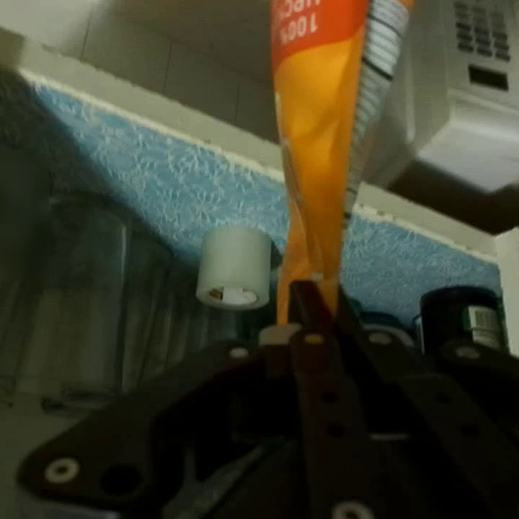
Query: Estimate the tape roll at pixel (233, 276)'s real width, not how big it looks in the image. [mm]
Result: Roughly 55 mm
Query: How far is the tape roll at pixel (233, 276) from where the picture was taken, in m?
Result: Roughly 0.399 m
